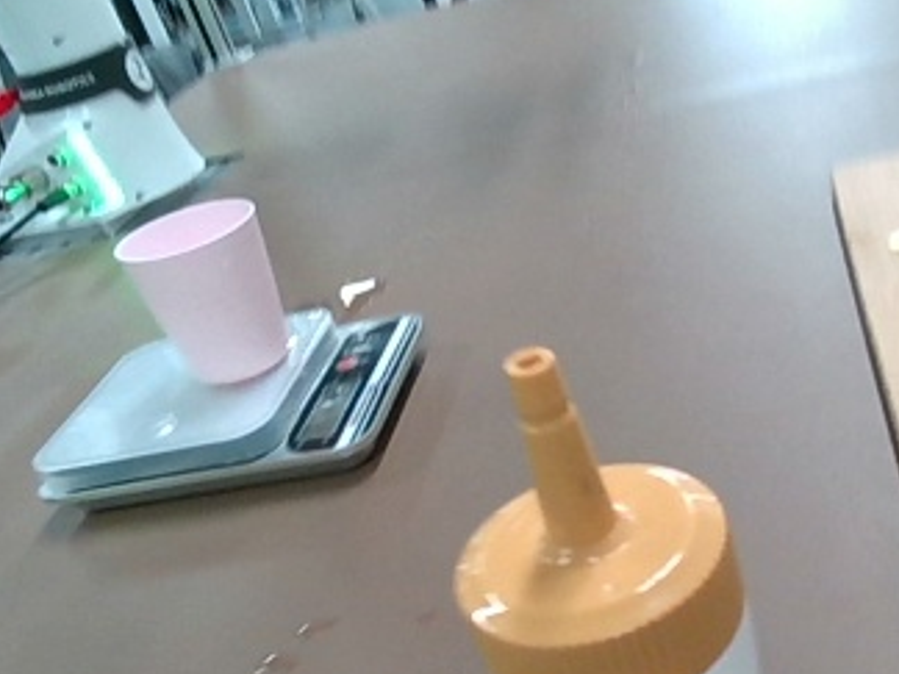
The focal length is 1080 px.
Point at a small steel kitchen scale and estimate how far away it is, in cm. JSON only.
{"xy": [159, 434], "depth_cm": 57.6}
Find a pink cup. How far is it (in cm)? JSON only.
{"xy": [201, 267], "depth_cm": 55.0}
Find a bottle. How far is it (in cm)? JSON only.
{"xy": [603, 597], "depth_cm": 18.6}
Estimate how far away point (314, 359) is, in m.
0.628
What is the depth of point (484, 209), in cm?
84.8
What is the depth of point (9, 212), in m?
1.044
